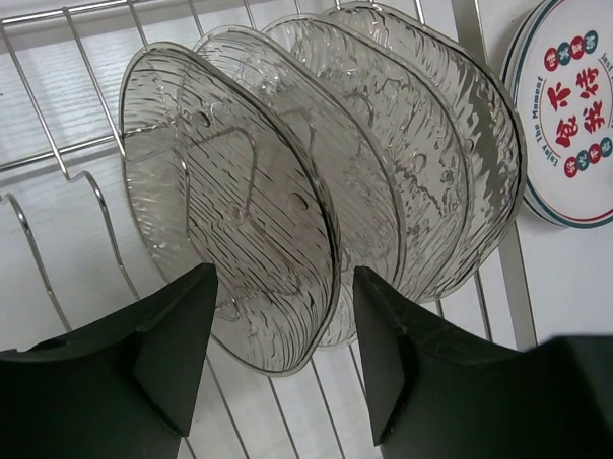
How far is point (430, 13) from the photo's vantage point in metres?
0.299

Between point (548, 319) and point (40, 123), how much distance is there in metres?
0.448

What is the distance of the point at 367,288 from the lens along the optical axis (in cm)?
11.8

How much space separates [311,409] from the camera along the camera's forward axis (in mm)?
295

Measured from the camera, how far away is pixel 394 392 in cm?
8.3

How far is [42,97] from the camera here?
0.205 m

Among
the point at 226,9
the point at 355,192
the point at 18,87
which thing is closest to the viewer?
the point at 355,192

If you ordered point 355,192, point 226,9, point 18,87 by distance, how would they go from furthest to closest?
point 226,9, point 18,87, point 355,192

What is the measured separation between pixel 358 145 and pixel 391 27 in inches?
2.60

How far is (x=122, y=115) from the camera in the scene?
0.668ft

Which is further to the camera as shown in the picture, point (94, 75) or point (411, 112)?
point (94, 75)

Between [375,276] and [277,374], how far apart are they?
0.264 feet

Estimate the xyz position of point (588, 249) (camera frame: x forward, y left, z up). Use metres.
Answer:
(0.406, -0.285, -0.021)

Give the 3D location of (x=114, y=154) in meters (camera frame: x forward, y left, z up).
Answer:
(0.222, 0.109, 0.043)

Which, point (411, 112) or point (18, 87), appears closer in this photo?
point (411, 112)

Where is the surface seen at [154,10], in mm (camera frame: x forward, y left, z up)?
(221, 86, 124)

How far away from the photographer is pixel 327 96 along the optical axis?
0.432 ft

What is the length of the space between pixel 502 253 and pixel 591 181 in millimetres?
107

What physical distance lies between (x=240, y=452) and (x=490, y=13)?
1.268 feet

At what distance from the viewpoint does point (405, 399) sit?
74mm

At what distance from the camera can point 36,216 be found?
0.210 m

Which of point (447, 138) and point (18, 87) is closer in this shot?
point (447, 138)

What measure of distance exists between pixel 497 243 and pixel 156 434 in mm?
146
